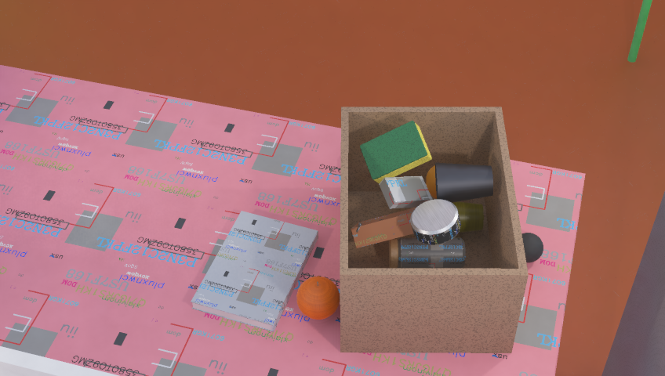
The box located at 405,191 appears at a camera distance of 5.9 feet.
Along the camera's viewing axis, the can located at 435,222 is 5.6 feet out.
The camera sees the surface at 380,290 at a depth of 5.3 feet.
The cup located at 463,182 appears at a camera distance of 5.7 feet.
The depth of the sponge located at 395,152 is 5.8 feet.
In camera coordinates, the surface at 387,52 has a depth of 11.3 feet.
